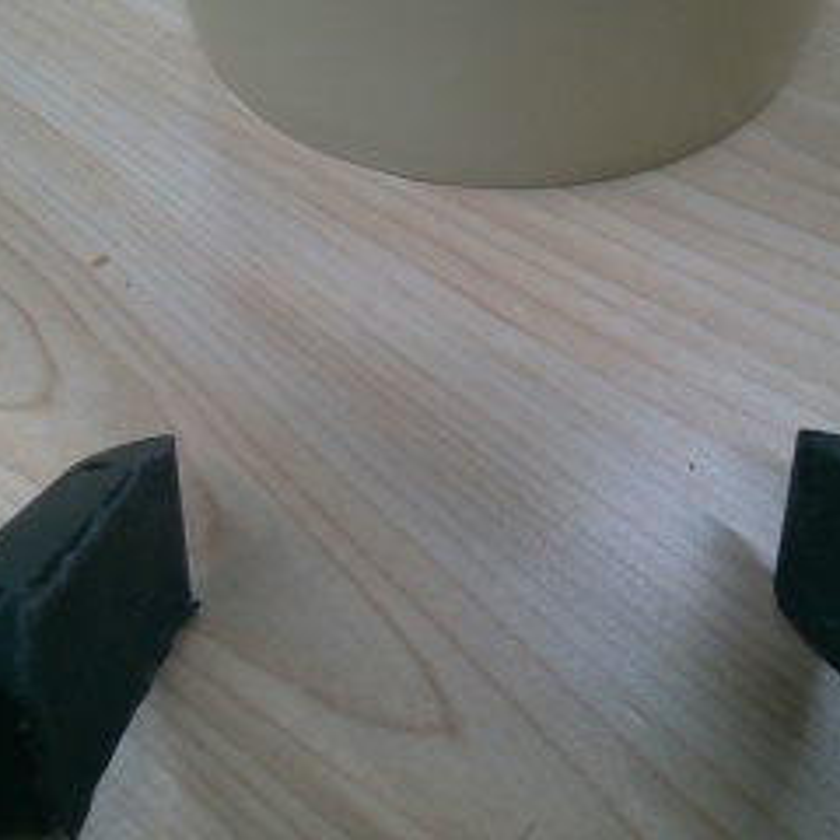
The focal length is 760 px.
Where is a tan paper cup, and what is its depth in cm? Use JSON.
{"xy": [460, 92], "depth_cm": 12.1}
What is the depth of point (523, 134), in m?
0.13
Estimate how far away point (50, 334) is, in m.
0.12
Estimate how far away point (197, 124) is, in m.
0.15
